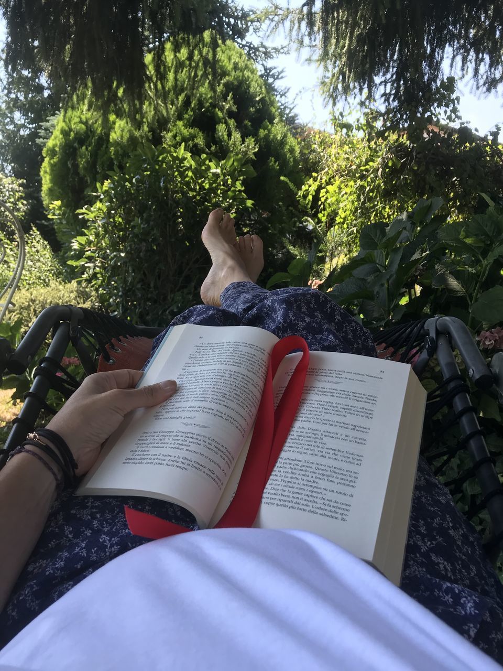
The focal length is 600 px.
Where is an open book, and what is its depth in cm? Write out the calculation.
Pixel: (315, 455)
Opposite edges: (130, 415), (414, 466)
Size in pixels = sqrt((414 - 130)^2 + (466 - 415)^2) = 289 px
True size ≈ 24.9 cm
Distance = focal length * true size / size in pixels = 600 * 24.9 / 289 = 51.7 cm
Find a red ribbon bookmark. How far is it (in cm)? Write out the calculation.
Pixel: (257, 452)
Opposite edges: (164, 537), (307, 347)
Size in pixels = sqrt((307 - 164)^2 + (537 - 347)^2) = 238 px
True size ≈ 20.7 cm
Distance = focal length * true size / size in pixels = 600 * 20.7 / 238 = 52.2 cm
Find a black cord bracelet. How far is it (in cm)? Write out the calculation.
Pixel: (57, 458)
Opposite edges: (37, 429), (76, 478)
Size in pixels = sqrt((76 - 37)^2 + (478 - 429)^2) = 63 px
True size ≈ 5.5 cm
Distance = focal length * true size / size in pixels = 600 * 5.5 / 63 = 52.4 cm
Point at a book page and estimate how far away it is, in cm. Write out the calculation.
Pixel: (338, 448)
Opposite edges: (320, 533), (358, 356)
Size in pixels = sqrt((358 - 320)^2 + (533 - 356)^2) = 181 px
True size ≈ 15.3 cm
Distance = focal length * true size / size in pixels = 600 * 15.3 / 181 = 50.7 cm
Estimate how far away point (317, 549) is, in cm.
39.2
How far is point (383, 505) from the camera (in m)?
0.468
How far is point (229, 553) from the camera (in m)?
0.384
